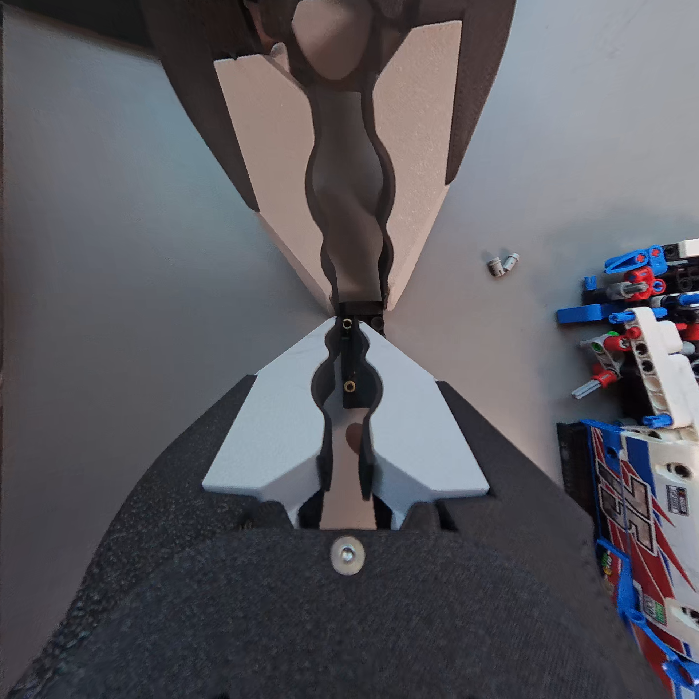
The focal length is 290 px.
* **3D distance between the point at x=344, y=515 and the point at x=560, y=598:** 5.1 inches
* **3D distance between the point at x=73, y=83 and the point at x=190, y=44:** 5.3 inches
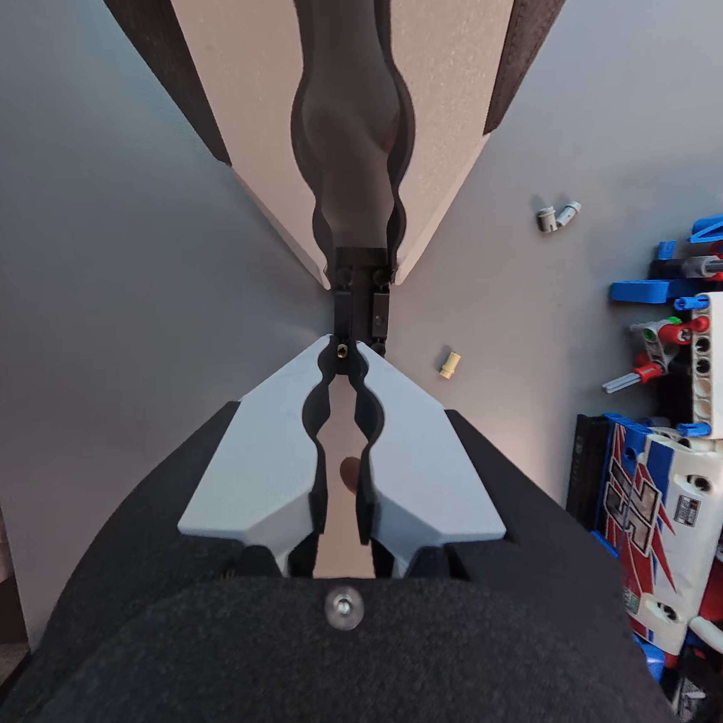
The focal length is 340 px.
* **3D distance between the point at x=677, y=126 and the point at x=101, y=611:** 9.2 inches
* **3D distance between the point at x=18, y=446 and the point at x=507, y=117:** 10.8 inches
